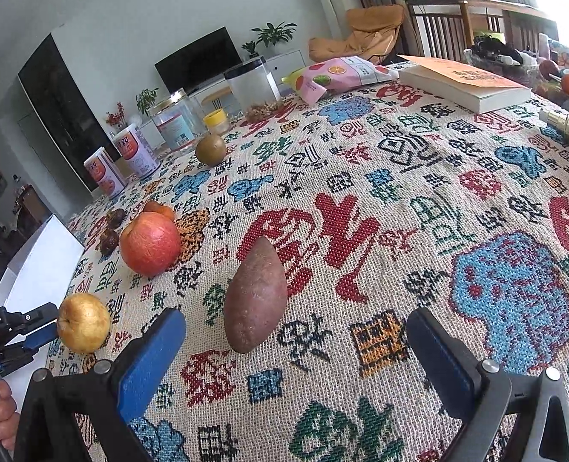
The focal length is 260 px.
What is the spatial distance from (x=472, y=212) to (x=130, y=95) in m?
3.369

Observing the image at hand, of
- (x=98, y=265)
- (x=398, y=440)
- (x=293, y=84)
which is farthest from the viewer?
(x=293, y=84)

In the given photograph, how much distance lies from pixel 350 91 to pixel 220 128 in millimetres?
264

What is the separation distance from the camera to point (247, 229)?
253mm

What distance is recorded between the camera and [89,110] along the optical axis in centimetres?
225.5

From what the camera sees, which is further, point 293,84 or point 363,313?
point 293,84

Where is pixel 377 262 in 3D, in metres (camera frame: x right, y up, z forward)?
(0.065, -0.022, 0.174)

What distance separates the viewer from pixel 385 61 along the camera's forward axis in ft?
5.755

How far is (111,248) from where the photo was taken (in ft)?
1.123

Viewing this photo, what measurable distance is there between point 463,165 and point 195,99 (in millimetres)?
2870

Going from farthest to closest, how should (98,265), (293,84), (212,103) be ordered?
1. (212,103)
2. (293,84)
3. (98,265)

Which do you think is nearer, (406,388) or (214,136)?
(406,388)

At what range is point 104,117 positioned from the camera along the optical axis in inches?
95.73

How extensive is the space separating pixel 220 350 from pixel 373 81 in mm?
483

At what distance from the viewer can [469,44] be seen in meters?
1.092

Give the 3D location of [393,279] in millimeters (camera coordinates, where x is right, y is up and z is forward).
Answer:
(70, -32, 157)

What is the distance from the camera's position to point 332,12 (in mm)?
1919

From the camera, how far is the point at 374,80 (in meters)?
0.409

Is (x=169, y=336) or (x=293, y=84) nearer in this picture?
(x=169, y=336)

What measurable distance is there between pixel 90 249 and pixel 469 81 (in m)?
0.677

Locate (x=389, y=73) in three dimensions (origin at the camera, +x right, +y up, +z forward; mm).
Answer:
(196, 301, 406)

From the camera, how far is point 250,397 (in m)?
0.139

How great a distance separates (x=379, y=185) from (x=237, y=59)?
9.366 feet
